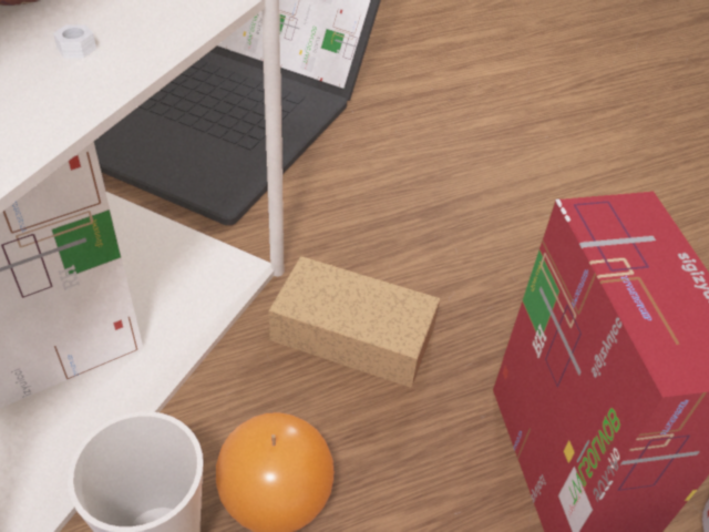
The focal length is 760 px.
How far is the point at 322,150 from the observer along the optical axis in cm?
79.6

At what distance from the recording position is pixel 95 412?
0.555 m

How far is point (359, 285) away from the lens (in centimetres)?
61.4

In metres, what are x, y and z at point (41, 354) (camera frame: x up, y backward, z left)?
(-0.064, -0.539, 0.227)

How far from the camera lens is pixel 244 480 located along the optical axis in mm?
465

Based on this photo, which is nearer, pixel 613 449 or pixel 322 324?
pixel 613 449

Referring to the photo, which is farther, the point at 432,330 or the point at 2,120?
the point at 432,330

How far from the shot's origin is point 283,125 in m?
0.802

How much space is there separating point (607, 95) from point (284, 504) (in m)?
0.647

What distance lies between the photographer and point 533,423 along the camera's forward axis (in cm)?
52.1

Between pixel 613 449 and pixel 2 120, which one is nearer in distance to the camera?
pixel 2 120

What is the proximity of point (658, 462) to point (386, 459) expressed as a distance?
0.200m

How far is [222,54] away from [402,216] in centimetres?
32.8

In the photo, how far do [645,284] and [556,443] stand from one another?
13.1 centimetres

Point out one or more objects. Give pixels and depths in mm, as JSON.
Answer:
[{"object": "box", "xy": [353, 320], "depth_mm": 588}]

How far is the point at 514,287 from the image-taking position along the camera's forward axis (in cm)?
67.6

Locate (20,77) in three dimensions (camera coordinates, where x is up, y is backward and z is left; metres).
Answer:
(0.103, -0.406, 0.182)

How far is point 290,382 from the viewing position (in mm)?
592
